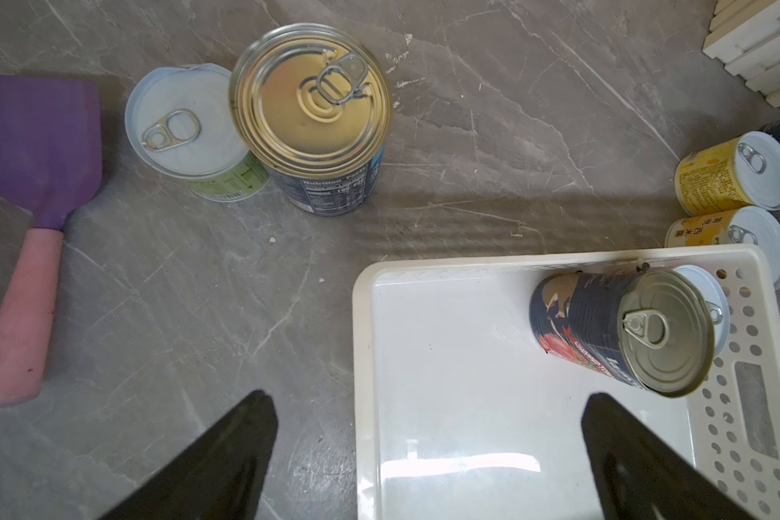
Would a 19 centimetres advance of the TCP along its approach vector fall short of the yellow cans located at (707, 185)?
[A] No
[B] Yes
B
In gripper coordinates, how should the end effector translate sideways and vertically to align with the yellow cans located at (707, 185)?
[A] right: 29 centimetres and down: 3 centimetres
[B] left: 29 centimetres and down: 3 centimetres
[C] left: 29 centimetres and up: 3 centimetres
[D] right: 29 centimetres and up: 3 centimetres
A
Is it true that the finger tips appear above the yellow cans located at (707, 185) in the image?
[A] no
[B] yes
A
